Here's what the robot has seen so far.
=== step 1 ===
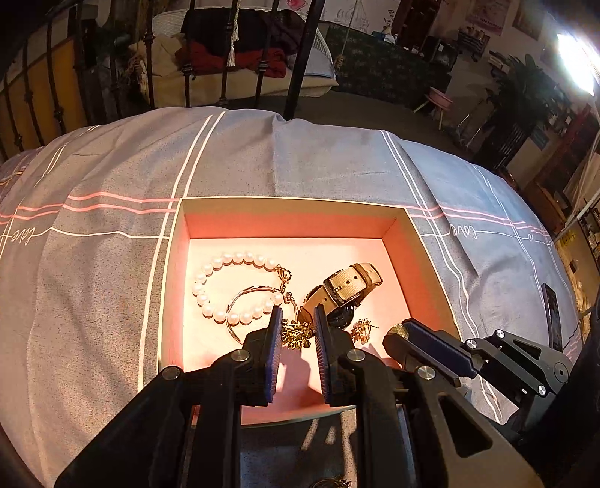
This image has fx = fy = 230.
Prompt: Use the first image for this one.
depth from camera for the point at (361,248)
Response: Estimated at 22.5 centimetres.

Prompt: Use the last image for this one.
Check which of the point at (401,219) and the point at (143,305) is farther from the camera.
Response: The point at (401,219) is farther.

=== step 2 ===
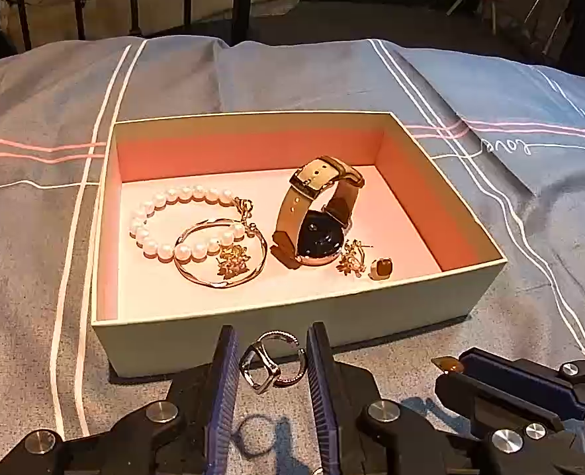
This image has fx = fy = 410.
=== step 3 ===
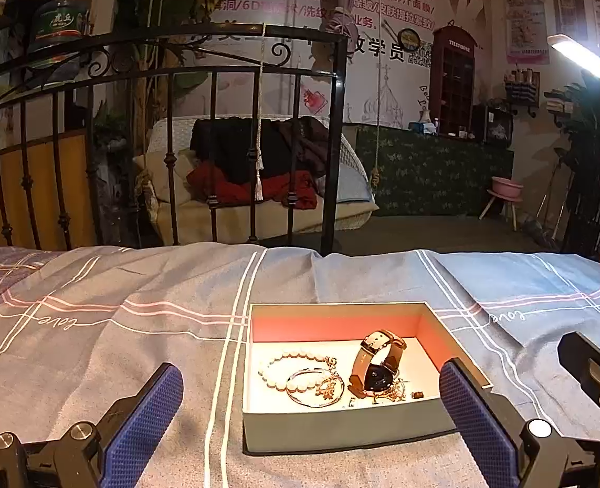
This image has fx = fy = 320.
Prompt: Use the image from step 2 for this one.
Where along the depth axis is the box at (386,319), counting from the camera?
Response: 19.3 centimetres, roughly.

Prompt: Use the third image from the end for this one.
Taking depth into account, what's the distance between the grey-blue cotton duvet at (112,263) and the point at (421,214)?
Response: About 35.2 centimetres.

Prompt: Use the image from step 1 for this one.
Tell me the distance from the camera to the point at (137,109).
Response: The depth is 83.0 centimetres.

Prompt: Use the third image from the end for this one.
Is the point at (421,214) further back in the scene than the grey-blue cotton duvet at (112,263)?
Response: Yes

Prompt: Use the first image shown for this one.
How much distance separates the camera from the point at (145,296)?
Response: It's roughly 14.7 centimetres from the lens.

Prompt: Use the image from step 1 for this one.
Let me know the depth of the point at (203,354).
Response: Depth: 14.0 centimetres.

